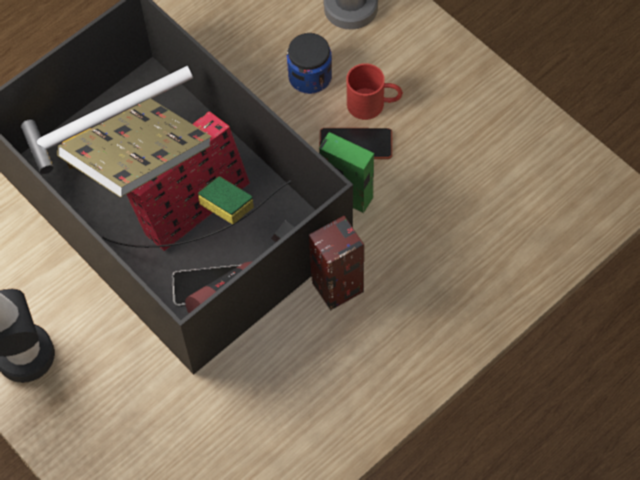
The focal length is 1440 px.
the depth at the book at (134, 147)? Tell me briefly.
Its depth is about 2.59 metres.

Of the hammer at (95, 118) and the surface at (623, 3), which one is farther from the camera? Tell me briefly.
The surface at (623, 3) is more distant.

How far does the surface at (8, 73) lie from the point of view of this shot? Tell me briefly.
The camera is 3.93 metres from the surface at (8, 73).

